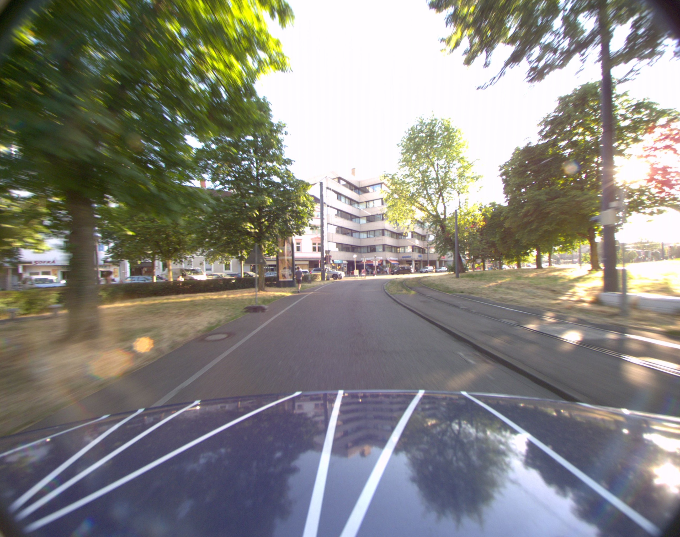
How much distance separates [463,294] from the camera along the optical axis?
1298 centimetres

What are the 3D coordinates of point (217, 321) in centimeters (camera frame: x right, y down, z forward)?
(-391, 158, 752)

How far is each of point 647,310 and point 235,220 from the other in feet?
51.4

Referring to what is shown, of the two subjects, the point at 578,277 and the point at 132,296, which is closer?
the point at 132,296

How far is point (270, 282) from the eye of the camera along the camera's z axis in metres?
19.6

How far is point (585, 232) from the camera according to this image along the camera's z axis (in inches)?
727

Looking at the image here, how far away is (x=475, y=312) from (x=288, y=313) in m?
6.72

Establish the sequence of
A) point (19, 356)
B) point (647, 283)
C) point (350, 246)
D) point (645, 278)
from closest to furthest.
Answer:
point (19, 356), point (647, 283), point (645, 278), point (350, 246)

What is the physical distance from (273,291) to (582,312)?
1463 cm

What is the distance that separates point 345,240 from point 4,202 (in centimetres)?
5224

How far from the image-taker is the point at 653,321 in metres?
5.91

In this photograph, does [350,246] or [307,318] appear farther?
[350,246]

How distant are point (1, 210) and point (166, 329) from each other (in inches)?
222

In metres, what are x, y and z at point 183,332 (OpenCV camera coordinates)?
(-4.09, 1.57, 6.17)

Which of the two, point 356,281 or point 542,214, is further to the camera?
point 356,281

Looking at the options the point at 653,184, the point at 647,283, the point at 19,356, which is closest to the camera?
the point at 19,356

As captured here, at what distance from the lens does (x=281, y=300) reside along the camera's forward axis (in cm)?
1261

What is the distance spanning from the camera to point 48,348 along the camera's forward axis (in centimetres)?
464

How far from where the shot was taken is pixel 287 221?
44.2 feet

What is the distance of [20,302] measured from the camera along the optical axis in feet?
25.3

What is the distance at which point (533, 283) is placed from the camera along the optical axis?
42.2ft

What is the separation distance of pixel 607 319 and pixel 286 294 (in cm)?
1344

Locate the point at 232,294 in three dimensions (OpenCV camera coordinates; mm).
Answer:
(-6386, 1391, 13973)
